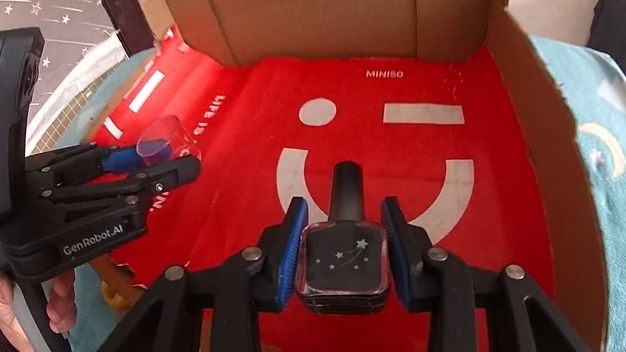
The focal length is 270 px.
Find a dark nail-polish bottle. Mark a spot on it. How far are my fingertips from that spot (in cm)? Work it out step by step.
Where the fingertips would meet: at (345, 210), depth ≈ 12.9 cm
Dark nail-polish bottle: at (342, 266), depth ≈ 8.4 cm
Forward = object depth − fingertip depth = 8.4 − 12.9 = -4.5 cm
Right of the fingertips ≈ -0.1 cm
Down from the fingertips ≈ 0.8 cm
Total distance = √(forward² + right² + down²) = √((-4.5)² + (-0.1)² + 0.8²) = 4.6 cm
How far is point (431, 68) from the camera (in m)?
0.24
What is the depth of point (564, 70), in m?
0.23
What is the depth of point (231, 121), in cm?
23.0
